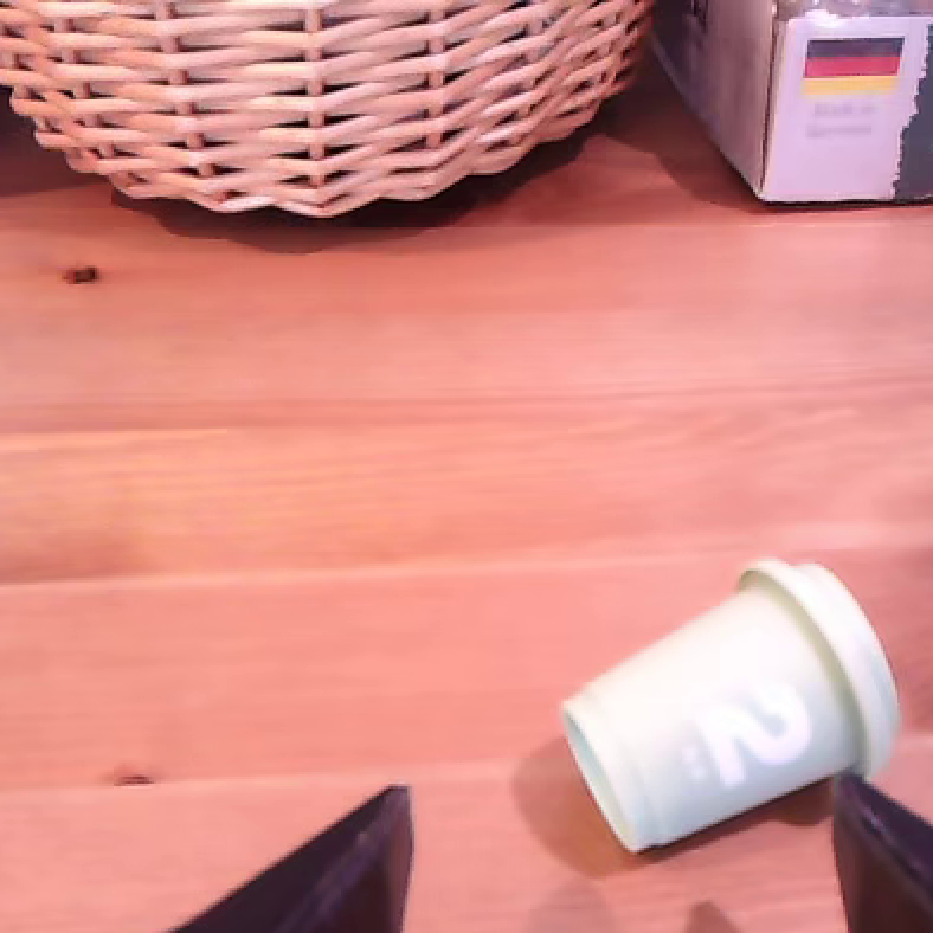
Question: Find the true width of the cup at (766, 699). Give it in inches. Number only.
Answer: 1.1

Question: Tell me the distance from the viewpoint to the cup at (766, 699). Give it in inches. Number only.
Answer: 5.9

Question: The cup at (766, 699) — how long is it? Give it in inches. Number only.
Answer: 1.9

